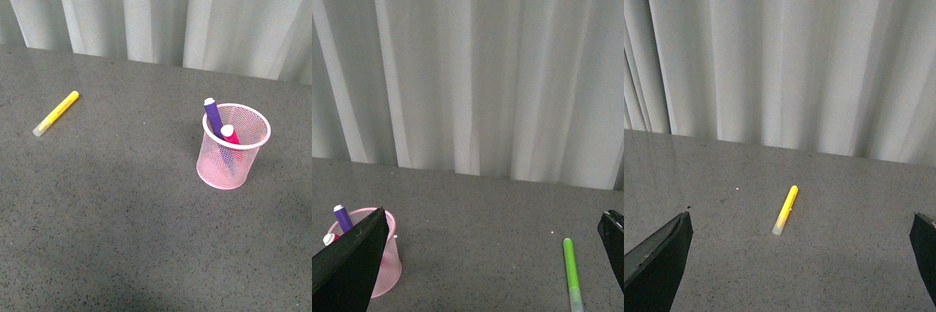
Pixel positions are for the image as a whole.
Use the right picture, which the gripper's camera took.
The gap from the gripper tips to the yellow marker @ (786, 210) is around 399 mm.
